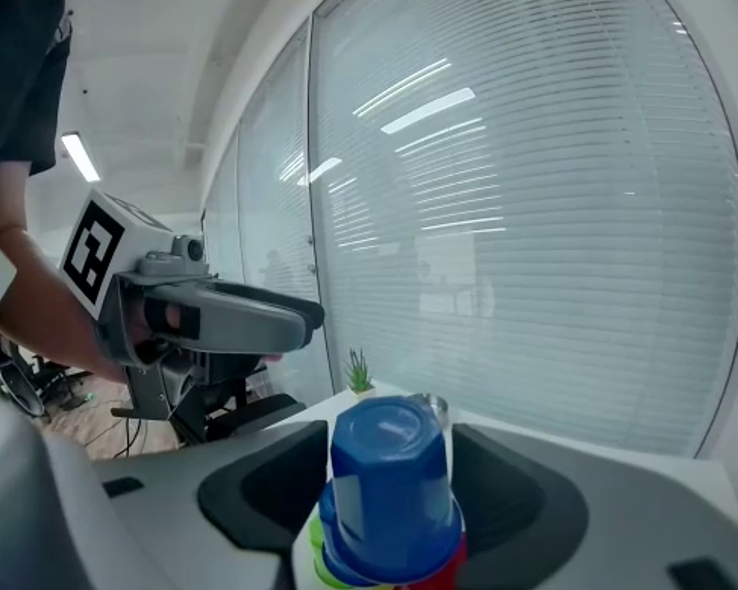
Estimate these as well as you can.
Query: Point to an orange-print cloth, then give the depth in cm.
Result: No orange-print cloth in view
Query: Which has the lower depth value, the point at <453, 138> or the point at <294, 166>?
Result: The point at <453, 138>
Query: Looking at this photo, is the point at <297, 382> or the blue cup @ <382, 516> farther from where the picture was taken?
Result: The point at <297, 382>
